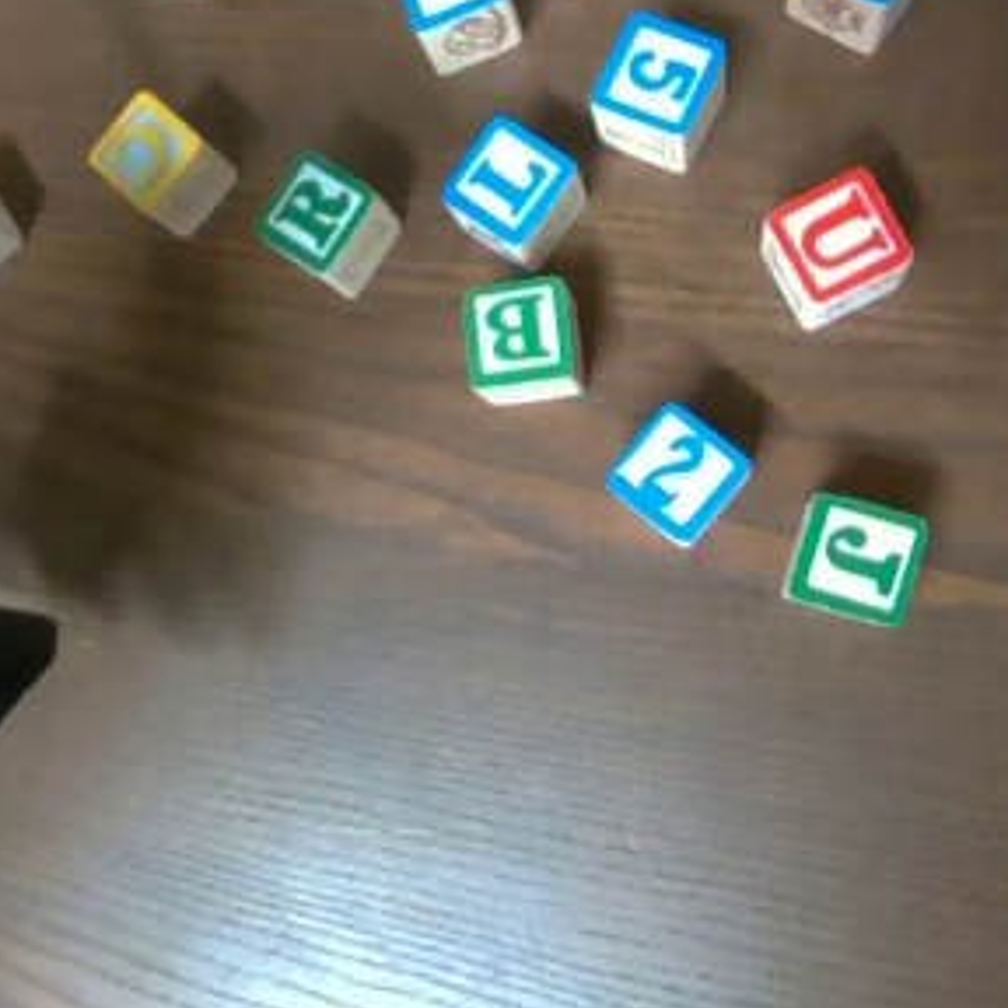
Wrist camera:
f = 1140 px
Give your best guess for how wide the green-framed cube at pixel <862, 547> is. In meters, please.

Approximately 0.031 meters

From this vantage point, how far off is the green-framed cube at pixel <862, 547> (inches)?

Approximately 11.9 inches

